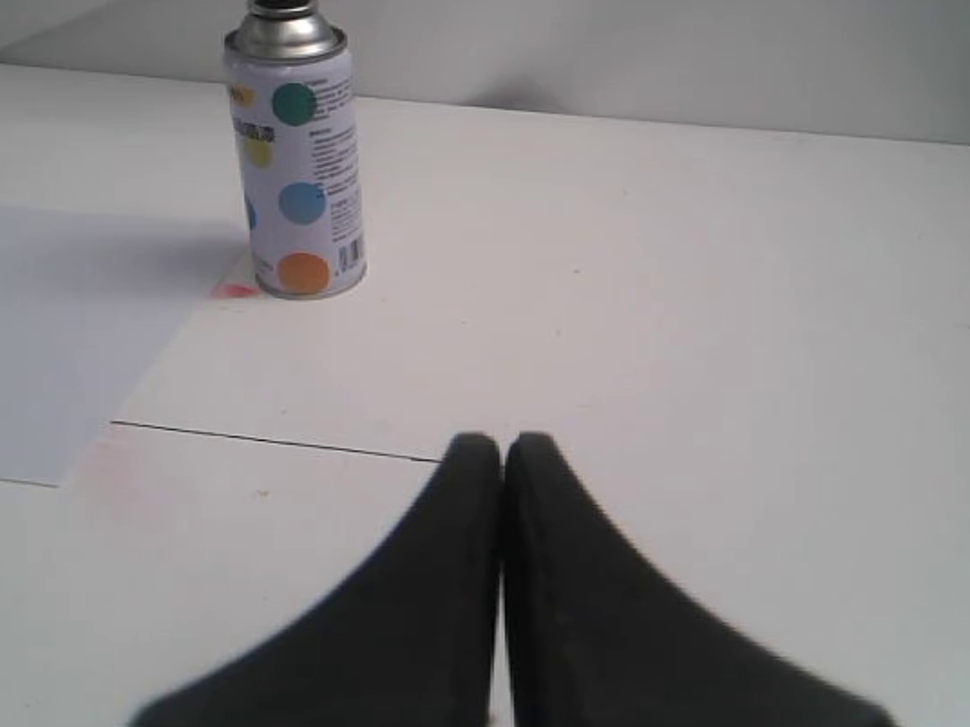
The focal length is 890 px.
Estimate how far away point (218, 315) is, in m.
0.468
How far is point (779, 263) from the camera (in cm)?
53.1
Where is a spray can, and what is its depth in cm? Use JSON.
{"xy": [286, 60], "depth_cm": 41.2}
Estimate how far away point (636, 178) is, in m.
0.622
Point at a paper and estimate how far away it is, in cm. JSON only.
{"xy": [46, 308], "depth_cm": 46.9}
